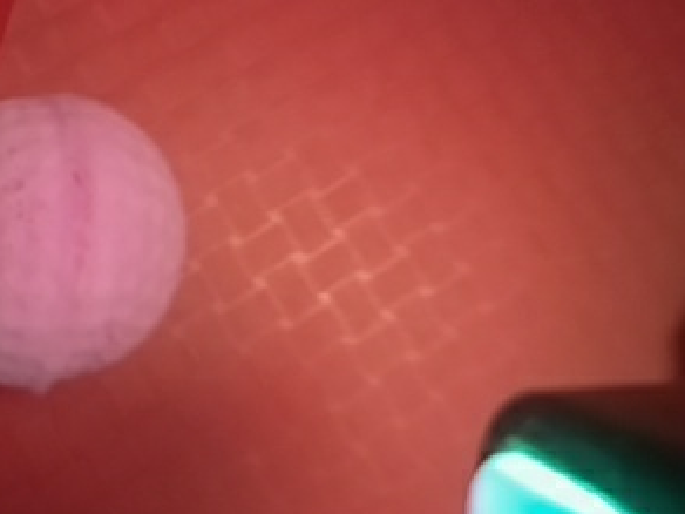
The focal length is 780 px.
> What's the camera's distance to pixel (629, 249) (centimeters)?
14.8 cm
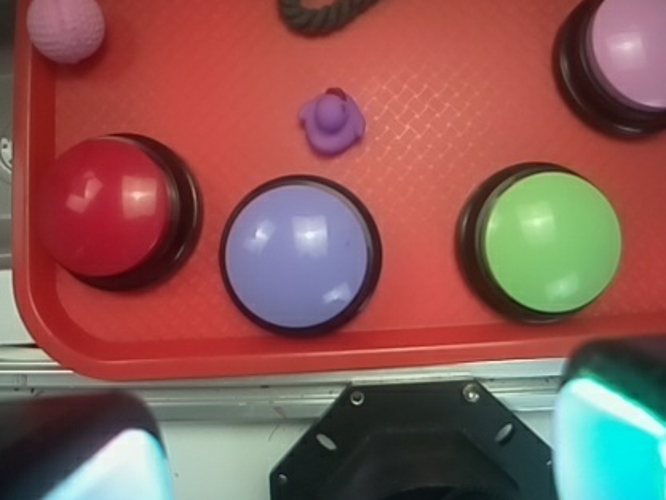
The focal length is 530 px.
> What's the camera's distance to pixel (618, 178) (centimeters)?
28.3 cm
